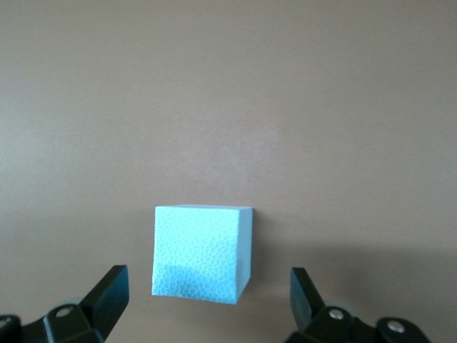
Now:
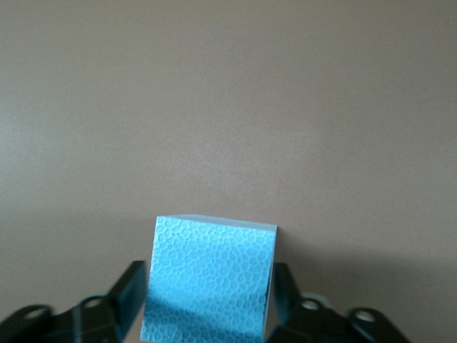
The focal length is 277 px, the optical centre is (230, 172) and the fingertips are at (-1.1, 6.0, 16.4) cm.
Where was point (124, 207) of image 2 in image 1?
[130, 199]
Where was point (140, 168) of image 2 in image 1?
[141, 167]
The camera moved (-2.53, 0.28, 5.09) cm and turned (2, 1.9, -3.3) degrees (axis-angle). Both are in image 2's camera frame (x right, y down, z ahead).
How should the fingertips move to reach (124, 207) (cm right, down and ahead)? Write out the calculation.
Match in image 1: (130, 199)
Lens distortion: small
Without the rotation = (130, 199) rotated by (-2, -1.9, 3.3) degrees = (117, 203)
Parallax in x = 117 - 124 = -7 px, too small to triangulate
Estimated depth ≈ 21.1 cm
Right of the camera = (x - centre x) * depth / focal length = (124 - 230) * 21.1 / 277 = -8.1 cm
Down from the camera = (y - centre y) * depth / focal length = (207 - 172) * 21.1 / 277 = 2.7 cm
From the fingertips = (right, down, depth) - fingertips = (-8.1, 2.7, 21.1) - (-1.1, 6.0, 16.4) = (-7.0, -3.3, 4.7) cm
Between the fingers? no
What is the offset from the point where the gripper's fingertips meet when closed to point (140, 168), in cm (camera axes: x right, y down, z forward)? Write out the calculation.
Match in image 1: (141, 167)
Lens distortion: small
Without the rotation = (141, 167) rotated by (-2, -1.9, 3.3) degrees = (131, 171)
Parallax in x = 131 - 140 = -9 px, too small to triangulate
Estimated depth ≈ 21.3 cm
Right of the camera = (x - centre x) * depth / focal length = (140 - 230) * 21.3 / 277 = -6.9 cm
Down from the camera = (y - centre y) * depth / focal length = (168 - 172) * 21.3 / 277 = -0.3 cm
From the fingertips = (right, down, depth) - fingertips = (-6.9, -0.3, 21.3) - (-1.1, 6.0, 16.4) = (-5.8, -6.3, 4.9) cm
Between the fingers? no
